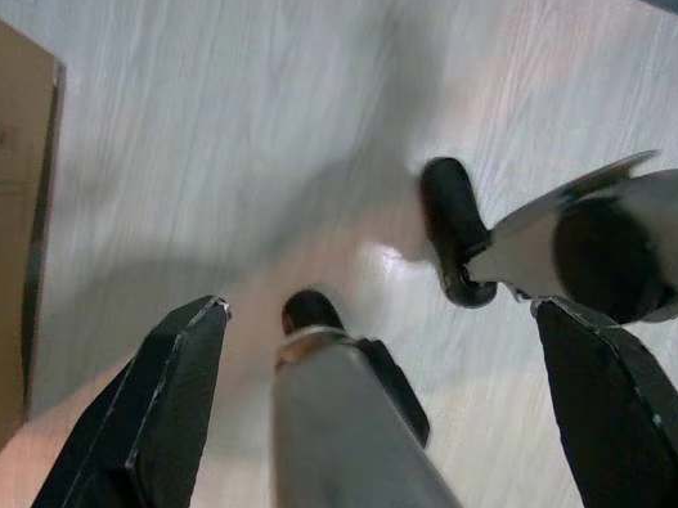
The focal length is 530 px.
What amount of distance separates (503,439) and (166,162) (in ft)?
1.707

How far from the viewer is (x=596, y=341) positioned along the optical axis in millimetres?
86

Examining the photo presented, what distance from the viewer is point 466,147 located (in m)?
0.603

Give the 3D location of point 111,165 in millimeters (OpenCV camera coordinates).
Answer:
(-238, -93, 551)

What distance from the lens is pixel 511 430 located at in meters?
0.655

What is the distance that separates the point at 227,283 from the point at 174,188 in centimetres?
11.6

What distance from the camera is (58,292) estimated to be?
1.821 feet

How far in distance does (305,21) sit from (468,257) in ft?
1.003

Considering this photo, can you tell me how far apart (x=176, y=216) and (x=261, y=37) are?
0.210 meters

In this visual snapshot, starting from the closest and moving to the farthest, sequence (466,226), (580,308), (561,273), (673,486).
(673,486)
(580,308)
(561,273)
(466,226)

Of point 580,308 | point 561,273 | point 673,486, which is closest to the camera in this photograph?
point 673,486

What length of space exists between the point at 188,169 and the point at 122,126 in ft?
0.257

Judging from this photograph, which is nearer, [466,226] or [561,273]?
[561,273]

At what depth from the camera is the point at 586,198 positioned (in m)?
0.316

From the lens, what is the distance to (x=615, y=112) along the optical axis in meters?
0.626

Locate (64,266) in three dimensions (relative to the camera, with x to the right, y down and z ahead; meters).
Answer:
(-0.288, 0.014, 0.554)

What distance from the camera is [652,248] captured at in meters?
0.264

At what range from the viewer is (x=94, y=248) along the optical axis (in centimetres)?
55.6

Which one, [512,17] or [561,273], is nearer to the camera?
[561,273]

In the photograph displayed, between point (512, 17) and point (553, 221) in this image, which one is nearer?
point (553, 221)

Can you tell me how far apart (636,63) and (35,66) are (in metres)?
0.647

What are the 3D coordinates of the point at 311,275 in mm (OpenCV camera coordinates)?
(-30, 25, 591)

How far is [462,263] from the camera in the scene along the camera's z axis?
506 mm
